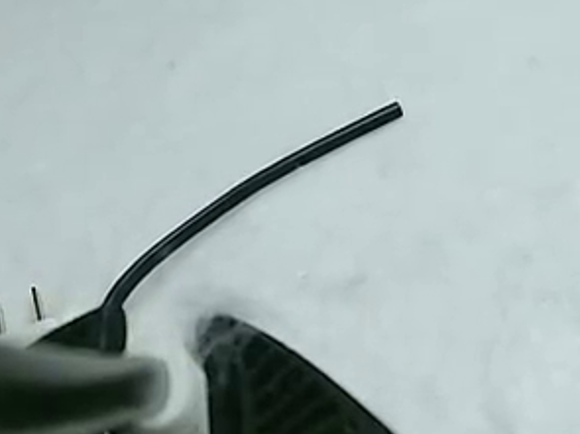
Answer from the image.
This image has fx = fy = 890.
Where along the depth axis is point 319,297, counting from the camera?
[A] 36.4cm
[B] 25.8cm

[B]

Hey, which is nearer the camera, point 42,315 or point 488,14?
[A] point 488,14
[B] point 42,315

[B]

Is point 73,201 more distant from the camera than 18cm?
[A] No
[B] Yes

[B]

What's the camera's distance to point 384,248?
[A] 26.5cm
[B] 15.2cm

[A]

